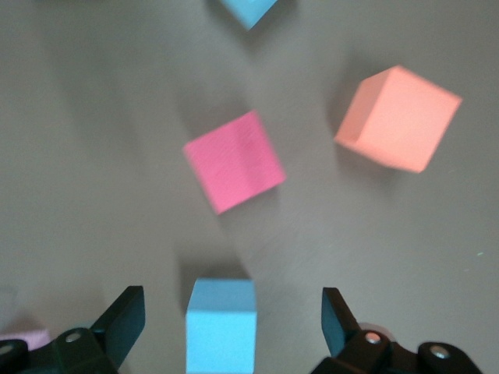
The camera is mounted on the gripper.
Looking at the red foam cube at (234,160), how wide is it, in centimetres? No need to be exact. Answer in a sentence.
The breadth of the red foam cube at (234,160) is about 6 centimetres.
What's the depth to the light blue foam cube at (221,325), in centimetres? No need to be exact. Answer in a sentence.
In camera coordinates, the light blue foam cube at (221,325) has a depth of 25 centimetres.
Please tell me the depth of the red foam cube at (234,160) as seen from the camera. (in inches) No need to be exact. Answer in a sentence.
The red foam cube at (234,160) sits 9 inches from the camera.
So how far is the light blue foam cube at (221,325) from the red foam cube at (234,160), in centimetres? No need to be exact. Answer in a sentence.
The segment joining the light blue foam cube at (221,325) and the red foam cube at (234,160) has a length of 14 centimetres.
